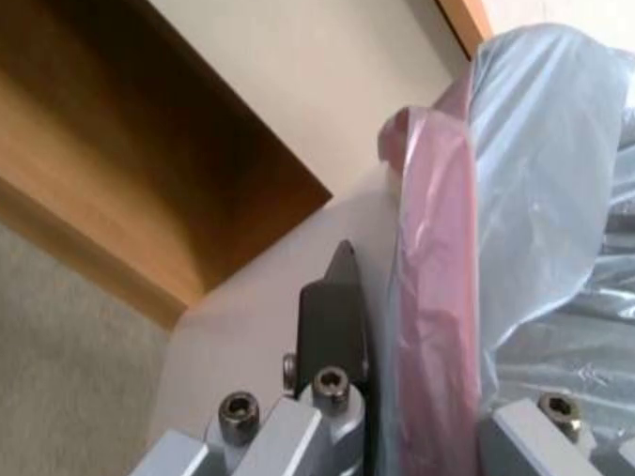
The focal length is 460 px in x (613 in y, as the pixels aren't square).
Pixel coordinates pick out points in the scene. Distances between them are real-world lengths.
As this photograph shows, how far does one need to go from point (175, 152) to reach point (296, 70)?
0.983 feet

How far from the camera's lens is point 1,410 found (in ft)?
1.35

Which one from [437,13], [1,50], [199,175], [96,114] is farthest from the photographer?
[199,175]

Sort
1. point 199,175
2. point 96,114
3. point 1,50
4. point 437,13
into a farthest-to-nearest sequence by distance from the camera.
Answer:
point 199,175
point 96,114
point 1,50
point 437,13

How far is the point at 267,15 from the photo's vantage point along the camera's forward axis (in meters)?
0.32

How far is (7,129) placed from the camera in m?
0.44

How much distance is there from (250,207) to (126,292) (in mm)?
176

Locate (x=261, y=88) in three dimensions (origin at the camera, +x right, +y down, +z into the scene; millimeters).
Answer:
(-43, -86, 359)

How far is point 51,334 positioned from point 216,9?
1.031ft

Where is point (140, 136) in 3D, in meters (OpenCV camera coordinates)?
(-0.214, -0.091, 0.562)

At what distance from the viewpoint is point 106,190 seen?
1.629 feet

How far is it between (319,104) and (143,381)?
0.33 m

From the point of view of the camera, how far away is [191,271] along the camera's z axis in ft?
1.80

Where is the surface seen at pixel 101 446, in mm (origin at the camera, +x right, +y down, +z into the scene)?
(-221, 161, 466)

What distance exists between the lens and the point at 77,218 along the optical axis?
0.46 metres

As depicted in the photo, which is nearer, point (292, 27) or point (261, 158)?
point (292, 27)

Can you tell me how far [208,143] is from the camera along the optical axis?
65.6cm

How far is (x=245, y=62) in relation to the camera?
34.6 cm

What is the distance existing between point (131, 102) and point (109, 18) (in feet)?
0.32

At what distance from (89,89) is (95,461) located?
0.30 meters

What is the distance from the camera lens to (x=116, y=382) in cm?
50.1

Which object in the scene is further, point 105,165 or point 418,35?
point 105,165

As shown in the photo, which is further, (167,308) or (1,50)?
(167,308)
